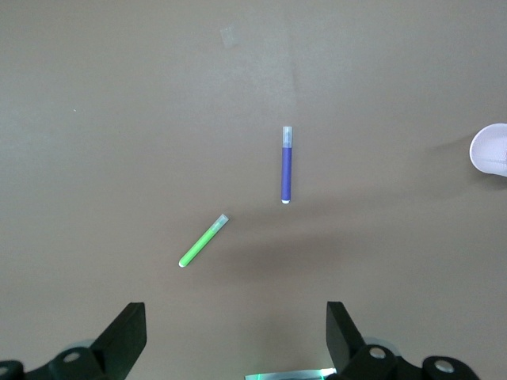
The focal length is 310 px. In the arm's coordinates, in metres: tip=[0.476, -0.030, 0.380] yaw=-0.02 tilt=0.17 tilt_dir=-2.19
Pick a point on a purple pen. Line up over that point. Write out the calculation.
Purple pen: at (287, 130)
Going straight down, the gripper lands at: (271, 178)
Error right in the picture: about 0.028 m
Error up in the picture: about 0.084 m
Picture right, in the arm's axes = (cos(yaw), sin(yaw)) = (cos(-0.02), sin(-0.02)) = (1.000, -0.020)
Picture up, in the arm's axes = (-sin(yaw), cos(yaw)) = (0.020, 1.000)
Move = error right * picture right + error up * picture up = 0.028 * (1.000, -0.020) + 0.084 * (0.020, 1.000) = (0.030, 0.083) m
New position = tip + move = (0.476, -0.030) + (0.030, 0.083) = (0.506, 0.053) m
Length of the move = sqrt(0.030^2 + 0.083^2) = 0.088 m
Lined up already (within 0.02 m)? 0.088 >= 0.02, so no
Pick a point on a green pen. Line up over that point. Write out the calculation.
Green pen: at (219, 223)
Going straight down, the gripper lands at: (271, 178)
Error right in the picture: about -0.096 m
Error up in the picture: about -0.083 m
Picture right, in the arm's axes = (cos(yaw), sin(yaw)) = (cos(-0.02), sin(-0.02)) = (1.000, -0.020)
Picture up, in the arm's axes = (-sin(yaw), cos(yaw)) = (0.020, 1.000)
Move = error right * picture right + error up * picture up = -0.096 * (1.000, -0.020) + (-0.083) * (0.020, 1.000) = (-0.098, -0.081) m
New position = tip + move = (0.476, -0.030) + (-0.098, -0.081) = (0.378, -0.111) m
Length of the move = sqrt((-0.098)^2 + (-0.081)^2) = 0.127 m
Lined up already (within 0.02 m)? 0.127 >= 0.02, so no
